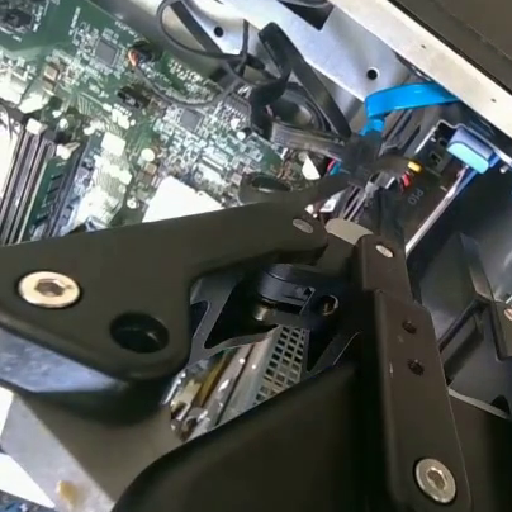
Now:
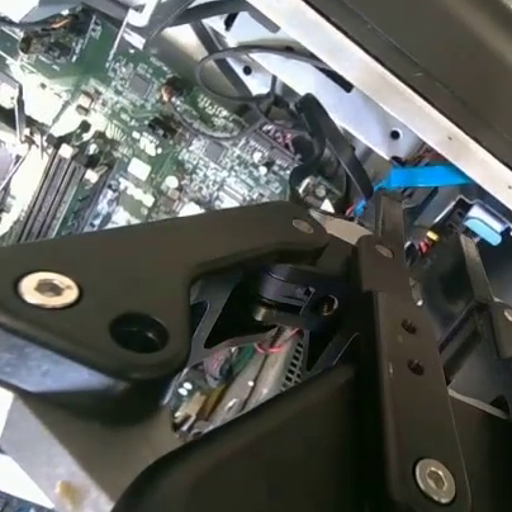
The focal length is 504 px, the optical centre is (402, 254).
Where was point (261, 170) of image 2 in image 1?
[239, 136]
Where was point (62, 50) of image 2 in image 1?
[22, 18]
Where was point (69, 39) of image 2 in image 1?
[27, 6]
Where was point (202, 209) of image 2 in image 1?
[181, 184]
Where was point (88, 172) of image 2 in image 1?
[59, 149]
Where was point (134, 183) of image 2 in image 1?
[110, 159]
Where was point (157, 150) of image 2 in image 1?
[131, 122]
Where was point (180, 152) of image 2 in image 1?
[155, 123]
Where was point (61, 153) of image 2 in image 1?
[29, 130]
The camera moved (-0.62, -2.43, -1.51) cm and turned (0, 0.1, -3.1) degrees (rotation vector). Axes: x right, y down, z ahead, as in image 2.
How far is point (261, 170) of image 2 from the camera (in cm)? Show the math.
Same point in image 1: (239, 136)
Lens distortion: small
Without the rotation = (239, 136) rotated by (0, -0.1, 3.1) degrees = (245, 127)
Parallax in y = 127 − 170 = -43 px
Pixels from centre = 127 − 254 = -127 px
Depth = (focal length × move down − pixels from centre × move ahead) ÷ parallax = (504 × (-2.43) − (-127) × (-1.51)) ÷ (-43) = (-1224.72 − 191.77) ÷ (-43) = -1416.49 ÷ (-43) = 32.9 cm
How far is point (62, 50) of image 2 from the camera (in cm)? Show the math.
Same point in image 1: (22, 18)
Lens distortion: too large to triangulate
Depth ≈ 30.8 cm
